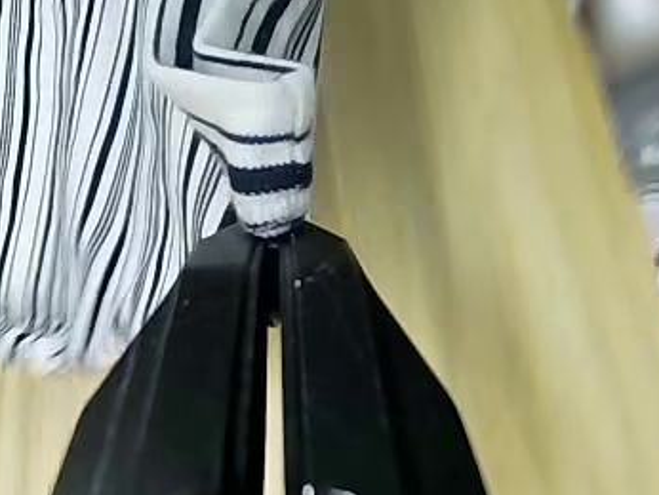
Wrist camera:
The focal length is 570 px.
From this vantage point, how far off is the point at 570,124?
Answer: 20.2 cm
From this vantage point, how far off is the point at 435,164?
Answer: 20.1 cm
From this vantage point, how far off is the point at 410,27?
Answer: 21.6 cm
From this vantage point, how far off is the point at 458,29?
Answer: 21.5 cm
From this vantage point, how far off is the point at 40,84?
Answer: 21.7 cm
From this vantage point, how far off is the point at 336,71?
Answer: 21.3 cm
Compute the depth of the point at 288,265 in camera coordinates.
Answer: 7.8 cm
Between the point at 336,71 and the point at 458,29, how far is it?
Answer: 4.8 cm
